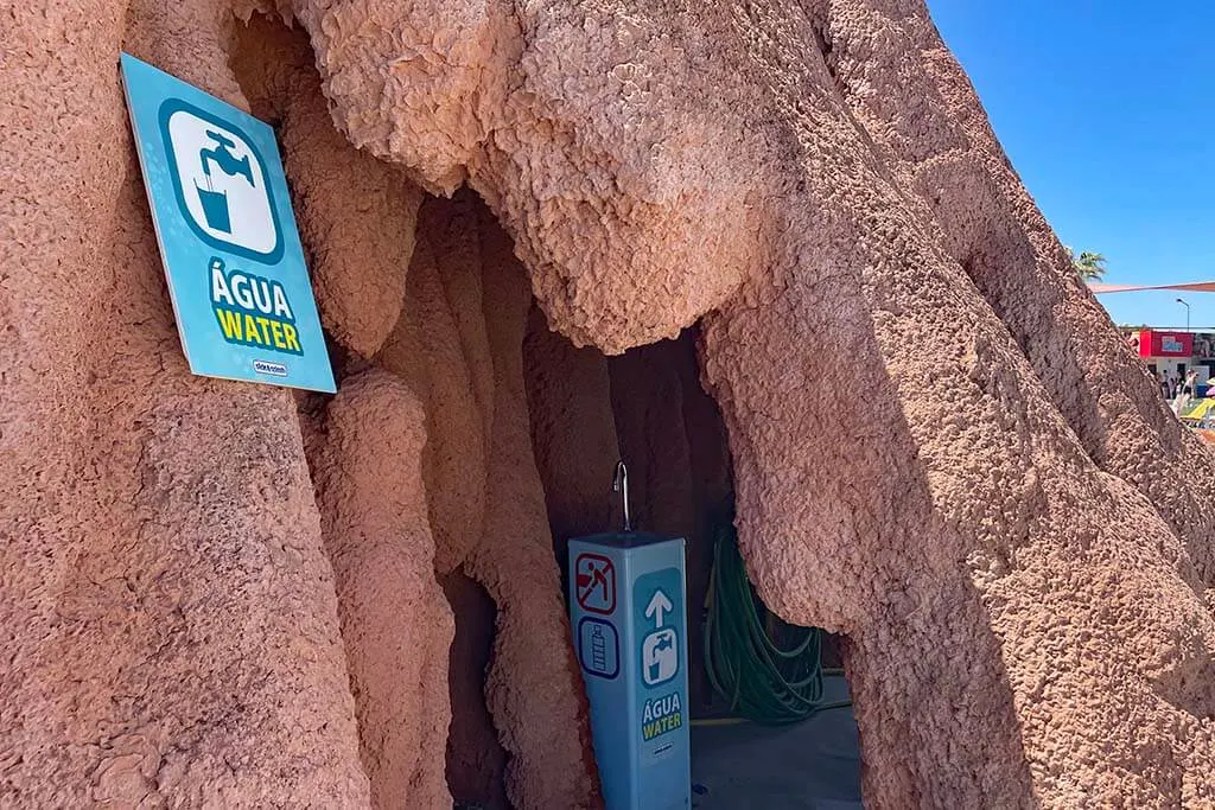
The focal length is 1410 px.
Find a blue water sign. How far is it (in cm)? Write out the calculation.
Pixel: (226, 236)
Endpoints: (132, 56), (282, 384)
Size in pixels = sqrt((282 - 132)**2 + (384 - 56)**2) = 361 px
Actual size ~ 68.2 cm
Distance from the camera = focal length * actual size / size in pixels = 1410 * 68.2 / 361 = 266.4 cm
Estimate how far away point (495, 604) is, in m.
3.87
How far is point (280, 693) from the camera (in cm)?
245.6
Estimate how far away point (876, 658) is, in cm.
301.9
